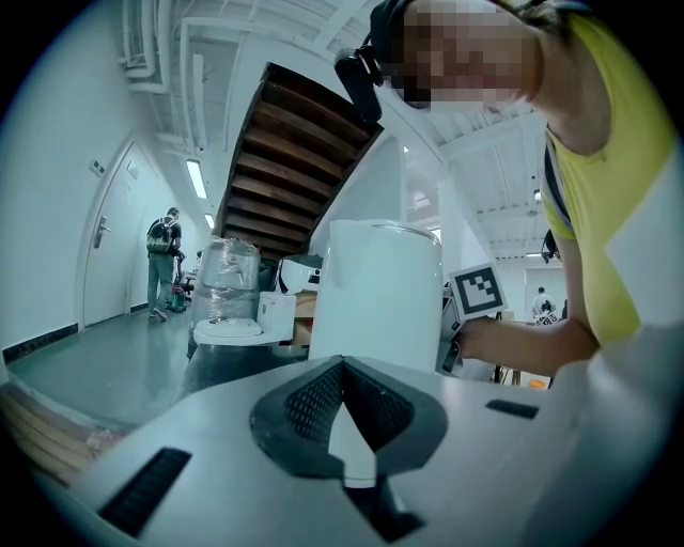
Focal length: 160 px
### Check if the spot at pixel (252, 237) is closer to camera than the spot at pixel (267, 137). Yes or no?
no

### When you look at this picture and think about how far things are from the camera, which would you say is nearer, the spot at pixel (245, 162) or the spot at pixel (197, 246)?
the spot at pixel (245, 162)

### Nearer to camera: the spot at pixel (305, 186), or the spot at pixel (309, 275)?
the spot at pixel (309, 275)

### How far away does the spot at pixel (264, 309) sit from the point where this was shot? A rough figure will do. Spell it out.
one hundred sixteen centimetres

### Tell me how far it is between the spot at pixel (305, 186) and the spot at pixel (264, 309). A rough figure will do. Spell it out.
one hundred forty-nine centimetres

